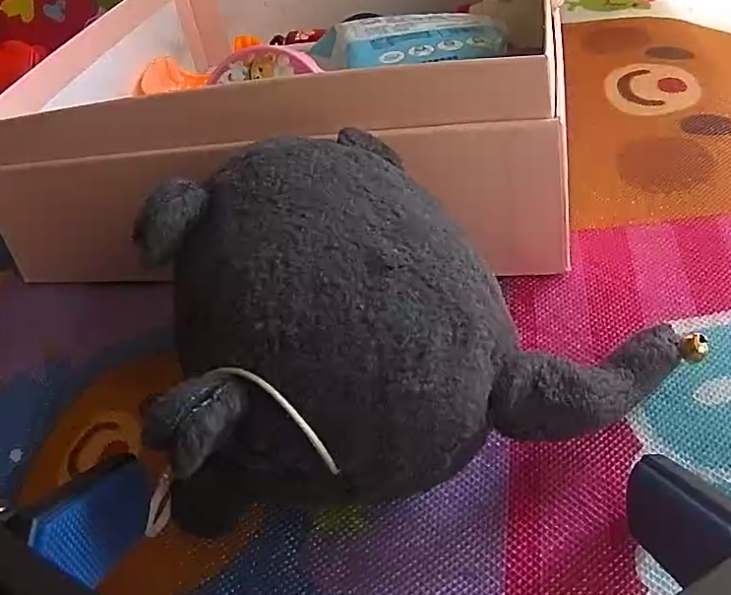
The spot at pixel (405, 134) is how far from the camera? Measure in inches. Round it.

8 inches

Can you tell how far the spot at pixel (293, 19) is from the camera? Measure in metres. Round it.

0.36 metres

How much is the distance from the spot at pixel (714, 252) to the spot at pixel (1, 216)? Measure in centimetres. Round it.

24 centimetres

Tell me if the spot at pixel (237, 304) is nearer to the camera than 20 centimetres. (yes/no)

yes

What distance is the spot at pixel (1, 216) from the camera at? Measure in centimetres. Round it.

24 centimetres

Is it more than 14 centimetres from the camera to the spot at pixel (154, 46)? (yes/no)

yes

